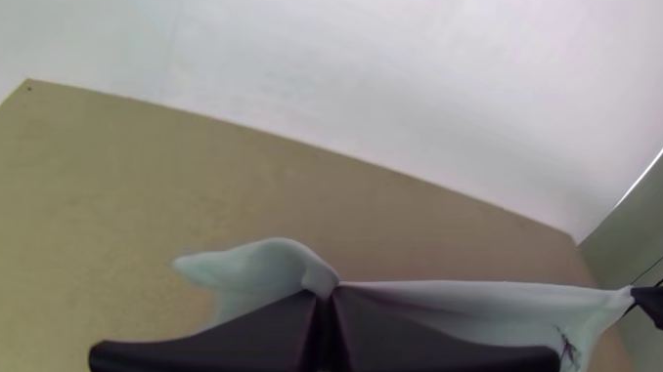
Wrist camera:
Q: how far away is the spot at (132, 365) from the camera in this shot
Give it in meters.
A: 0.035 meters
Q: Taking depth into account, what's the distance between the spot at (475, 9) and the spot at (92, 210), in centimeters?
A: 51.3 centimeters
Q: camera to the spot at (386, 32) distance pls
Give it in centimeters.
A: 40.7 centimeters
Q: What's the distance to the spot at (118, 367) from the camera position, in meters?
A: 0.035 meters
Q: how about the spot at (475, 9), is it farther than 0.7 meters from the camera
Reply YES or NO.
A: NO
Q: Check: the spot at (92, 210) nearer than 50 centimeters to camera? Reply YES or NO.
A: YES
